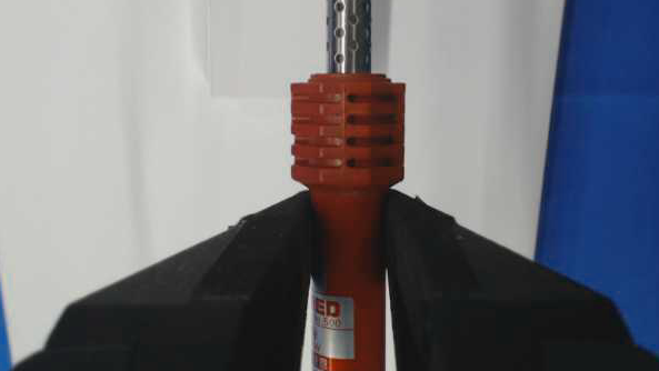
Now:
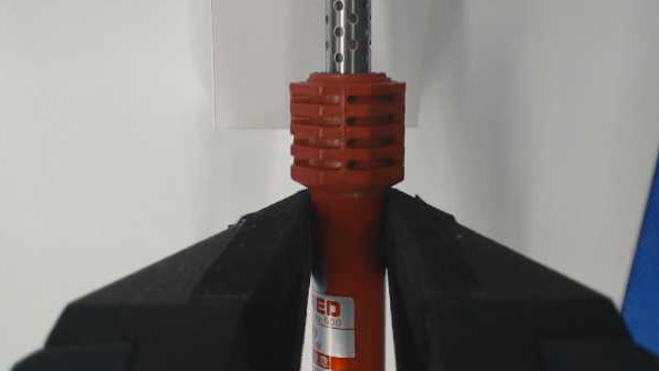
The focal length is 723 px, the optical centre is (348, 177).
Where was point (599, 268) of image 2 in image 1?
[516, 209]
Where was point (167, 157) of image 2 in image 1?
[173, 114]
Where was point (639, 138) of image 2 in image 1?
[538, 101]
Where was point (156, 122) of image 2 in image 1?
[165, 87]
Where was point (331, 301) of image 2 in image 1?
moved
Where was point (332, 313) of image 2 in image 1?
moved
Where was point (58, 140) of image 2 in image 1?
[90, 100]
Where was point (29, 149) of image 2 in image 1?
[67, 108]
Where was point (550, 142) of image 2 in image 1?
[469, 104]
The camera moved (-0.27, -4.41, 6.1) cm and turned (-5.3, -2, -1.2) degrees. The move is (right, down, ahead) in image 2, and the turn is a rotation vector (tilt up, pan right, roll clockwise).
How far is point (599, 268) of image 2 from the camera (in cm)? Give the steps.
Same point in image 1: (516, 209)
Lens distortion: small
Corrected for the turn = (516, 209) rotated by (5.3, 2, 1.2) degrees = (543, 146)
Disparity in y = 146 - 268 = -122 px
Pixels from centre = 146 - 177 = -31 px
Depth = (focal length · move down - pixels from centre · move ahead) / disparity = (723 · (-4.41) - (-31) · 6.1) / (-122) = (-3188.43 - (-189.1)) / (-122) = -2999.33 / (-122) = 24.6 cm
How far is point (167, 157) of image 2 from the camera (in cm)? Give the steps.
Same point in image 1: (173, 114)
Lens distortion: small
Corrected for the turn = (173, 114) rotated by (5.3, 2, 1.2) degrees = (200, 43)
Disparity in y = 43 - 157 = -114 px
Pixels from centre = 43 - 177 = -134 px
Depth = (focal length · move down - pixels from centre · move ahead) / disparity = (723 · (-4.41) - (-134) · 6.1) / (-114) = (-3188.43 - (-817.4)) / (-114) = -2371.03 / (-114) = 20.8 cm
